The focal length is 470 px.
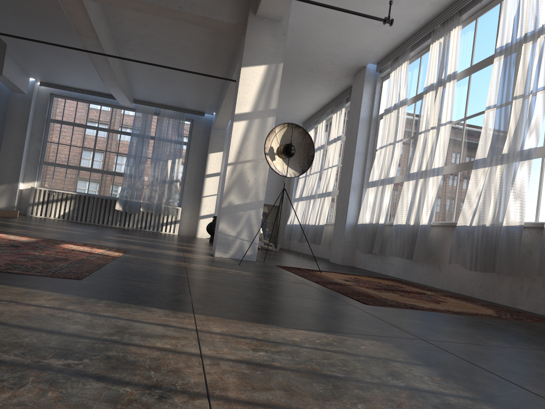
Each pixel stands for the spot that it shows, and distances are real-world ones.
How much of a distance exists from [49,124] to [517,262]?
13.9 meters

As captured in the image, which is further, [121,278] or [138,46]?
[138,46]

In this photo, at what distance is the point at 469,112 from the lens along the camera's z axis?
6.26m

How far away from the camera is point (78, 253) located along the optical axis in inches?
168

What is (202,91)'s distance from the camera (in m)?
12.7

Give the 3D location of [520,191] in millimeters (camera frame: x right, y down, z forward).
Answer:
(2276, -233, 4700)

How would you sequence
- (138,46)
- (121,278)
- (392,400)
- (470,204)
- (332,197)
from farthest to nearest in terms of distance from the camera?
(332,197), (138,46), (470,204), (121,278), (392,400)

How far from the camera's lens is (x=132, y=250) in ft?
18.4

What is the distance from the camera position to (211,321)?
6.73 ft

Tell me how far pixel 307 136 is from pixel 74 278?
4157 mm

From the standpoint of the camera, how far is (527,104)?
504 cm

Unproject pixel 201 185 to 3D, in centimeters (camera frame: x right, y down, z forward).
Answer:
(-294, -96, 1528)

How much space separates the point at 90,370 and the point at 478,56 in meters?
6.35

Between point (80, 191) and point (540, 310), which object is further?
point (80, 191)

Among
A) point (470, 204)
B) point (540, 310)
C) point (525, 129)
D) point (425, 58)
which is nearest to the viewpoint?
point (540, 310)

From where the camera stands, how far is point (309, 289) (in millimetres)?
3871

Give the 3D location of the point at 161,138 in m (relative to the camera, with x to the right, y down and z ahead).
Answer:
(-4.10, -2.38, 14.76)

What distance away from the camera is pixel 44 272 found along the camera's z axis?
2805 mm

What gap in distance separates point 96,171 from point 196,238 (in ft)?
12.7

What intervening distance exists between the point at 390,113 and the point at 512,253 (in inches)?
175

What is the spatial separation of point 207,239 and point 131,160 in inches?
144

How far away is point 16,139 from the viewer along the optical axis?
1370cm

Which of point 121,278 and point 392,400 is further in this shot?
point 121,278
